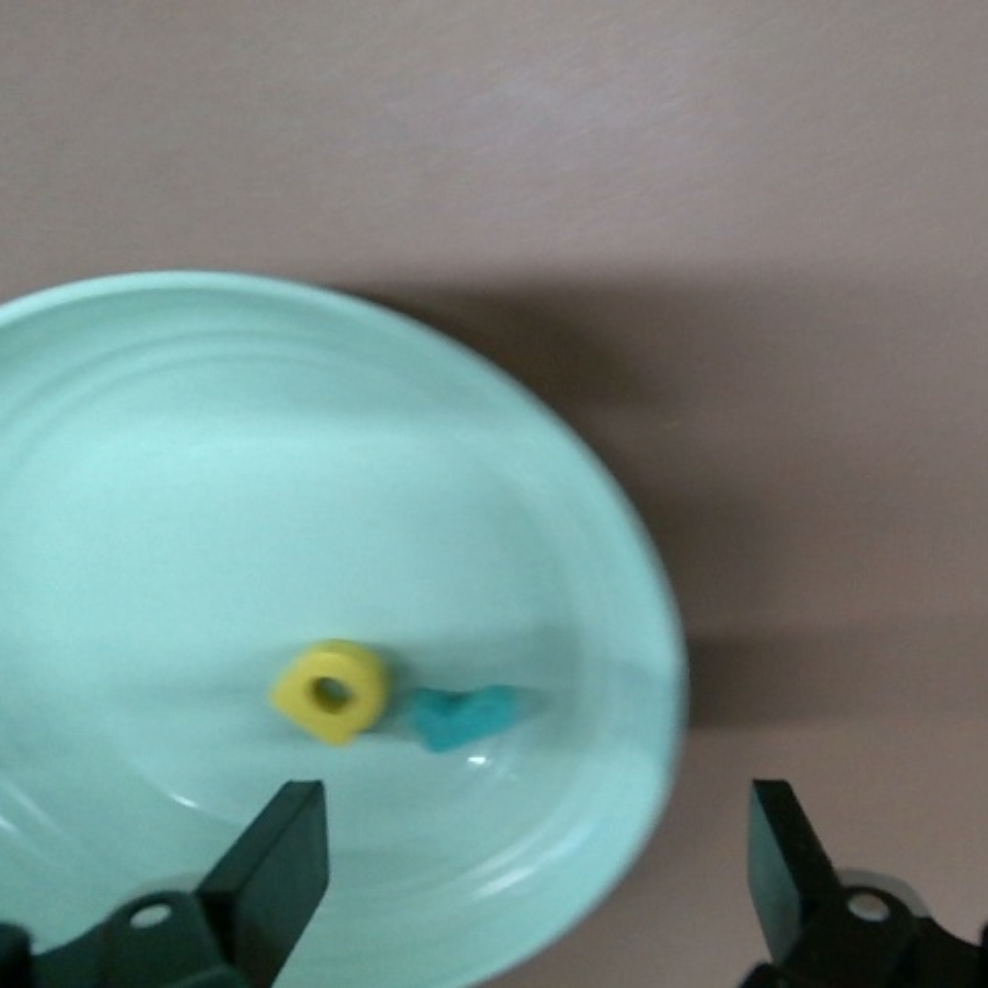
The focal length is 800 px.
Move the jaws to point at the green plate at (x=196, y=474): how far each way in m? Round it.
Adjust 0.08 metres to the left and 0.07 metres up.
How far is the green plate in front of your fingers, counting only the direction they point in m? Round it.
About 0.03 metres, forward only.
